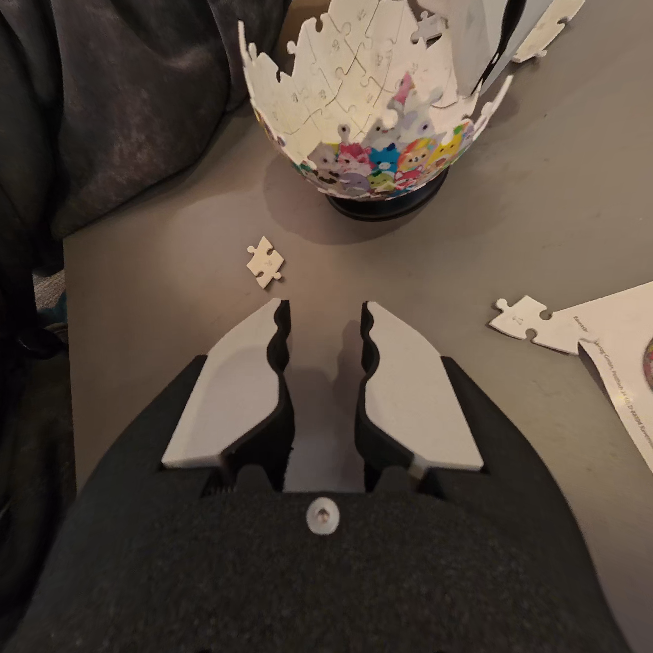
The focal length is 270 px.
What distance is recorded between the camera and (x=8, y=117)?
22.1 cm

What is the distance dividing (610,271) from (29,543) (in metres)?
0.446

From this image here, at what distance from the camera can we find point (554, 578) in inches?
1.80

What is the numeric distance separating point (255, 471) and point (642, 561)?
17.2cm

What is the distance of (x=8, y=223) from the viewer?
25.2 centimetres

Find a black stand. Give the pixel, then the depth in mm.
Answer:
(385, 208), 186 mm

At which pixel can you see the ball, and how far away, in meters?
(353, 106), 0.195 meters

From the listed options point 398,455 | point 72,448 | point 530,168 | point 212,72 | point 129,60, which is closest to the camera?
point 398,455

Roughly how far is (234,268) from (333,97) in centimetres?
13.9

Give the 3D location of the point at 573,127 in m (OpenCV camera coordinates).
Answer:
(0.155, -0.125, 0.172)

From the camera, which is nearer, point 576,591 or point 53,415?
point 576,591

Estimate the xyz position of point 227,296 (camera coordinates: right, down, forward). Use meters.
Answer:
(-0.076, -0.023, 0.212)

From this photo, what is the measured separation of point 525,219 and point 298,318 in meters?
0.154

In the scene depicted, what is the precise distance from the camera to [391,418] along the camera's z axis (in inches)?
2.82

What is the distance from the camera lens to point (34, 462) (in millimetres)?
240

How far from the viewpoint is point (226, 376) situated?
83 mm

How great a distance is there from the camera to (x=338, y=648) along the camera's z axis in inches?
1.43

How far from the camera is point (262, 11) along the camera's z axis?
0.687ft

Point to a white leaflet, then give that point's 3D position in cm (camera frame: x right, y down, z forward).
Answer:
(629, 353), at (14.8, 1.3, 13.4)

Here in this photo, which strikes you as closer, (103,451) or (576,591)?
(576,591)
